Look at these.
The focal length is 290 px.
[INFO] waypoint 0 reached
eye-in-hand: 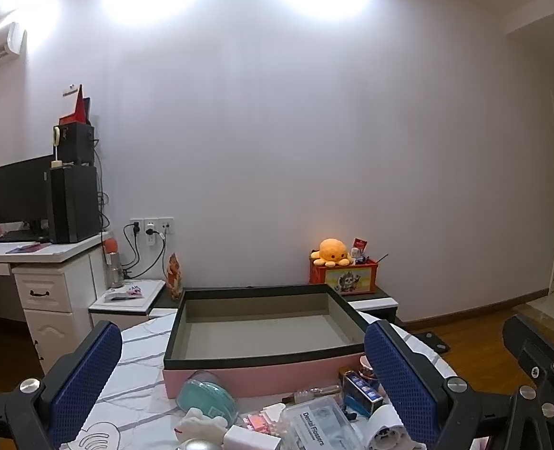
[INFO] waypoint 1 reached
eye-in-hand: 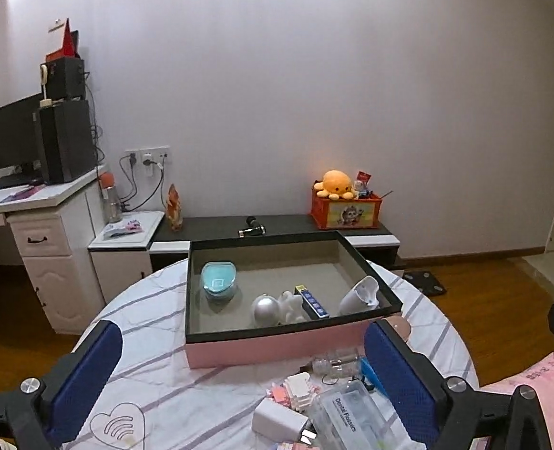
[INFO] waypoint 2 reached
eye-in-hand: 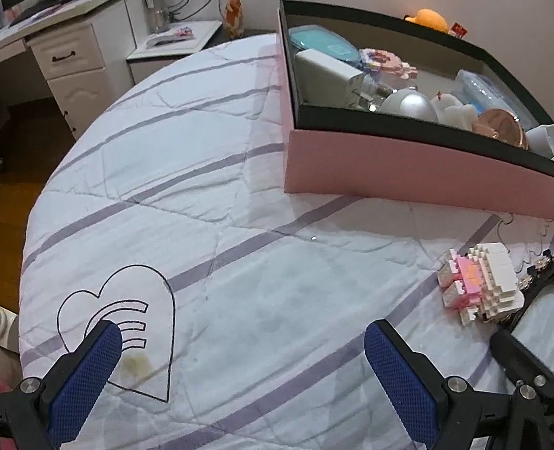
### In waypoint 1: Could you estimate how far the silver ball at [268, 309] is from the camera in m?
about 0.37 m

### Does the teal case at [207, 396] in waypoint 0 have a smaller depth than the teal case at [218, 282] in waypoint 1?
yes

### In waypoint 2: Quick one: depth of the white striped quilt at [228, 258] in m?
about 0.14 m

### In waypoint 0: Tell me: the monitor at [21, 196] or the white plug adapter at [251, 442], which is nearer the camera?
the white plug adapter

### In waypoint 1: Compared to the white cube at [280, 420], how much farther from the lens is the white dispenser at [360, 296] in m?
about 0.18 m

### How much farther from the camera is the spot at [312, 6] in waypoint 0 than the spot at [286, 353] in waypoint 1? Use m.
1.10 m

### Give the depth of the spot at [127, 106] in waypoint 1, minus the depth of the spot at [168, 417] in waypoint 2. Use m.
1.17 m

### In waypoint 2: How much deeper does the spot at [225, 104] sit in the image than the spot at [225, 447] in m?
about 0.12 m

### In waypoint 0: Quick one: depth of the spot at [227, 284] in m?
about 1.58 m

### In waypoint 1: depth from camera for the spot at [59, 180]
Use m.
about 1.04 m

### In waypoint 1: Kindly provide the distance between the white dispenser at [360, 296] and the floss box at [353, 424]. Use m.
about 0.21 m

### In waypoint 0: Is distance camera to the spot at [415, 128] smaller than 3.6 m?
yes

